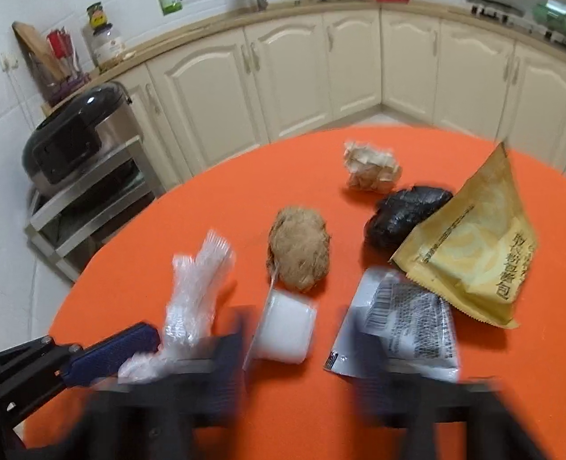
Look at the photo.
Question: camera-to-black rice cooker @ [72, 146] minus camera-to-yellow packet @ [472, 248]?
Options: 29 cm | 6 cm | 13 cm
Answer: 29 cm

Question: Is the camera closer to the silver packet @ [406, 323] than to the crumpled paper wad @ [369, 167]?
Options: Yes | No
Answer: Yes

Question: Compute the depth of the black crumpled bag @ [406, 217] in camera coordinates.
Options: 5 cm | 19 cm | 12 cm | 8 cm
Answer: 12 cm

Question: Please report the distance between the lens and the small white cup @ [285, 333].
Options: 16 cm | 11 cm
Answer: 11 cm

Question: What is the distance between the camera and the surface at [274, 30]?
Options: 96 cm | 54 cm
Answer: 96 cm

